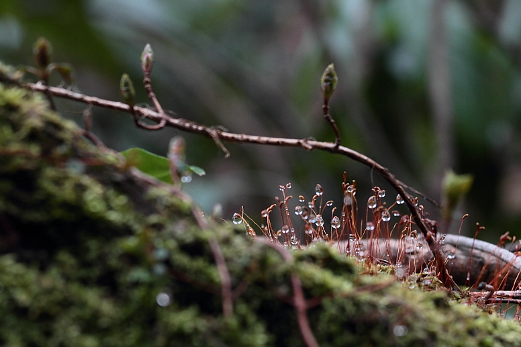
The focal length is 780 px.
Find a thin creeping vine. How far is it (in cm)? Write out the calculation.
Position in the image: (264, 141)
Opposite edges: (6, 79), (429, 199)
Apparent size = √((429 - 6)² + (199 - 79)²) = 440 px
Physical size ≈ 11.8 cm
Depth = focal length · physical size / apparent size = 780 · 11.8 / 440 = 20.9 cm
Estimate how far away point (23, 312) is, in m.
0.153
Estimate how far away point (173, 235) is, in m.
0.164
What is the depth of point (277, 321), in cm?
16.3
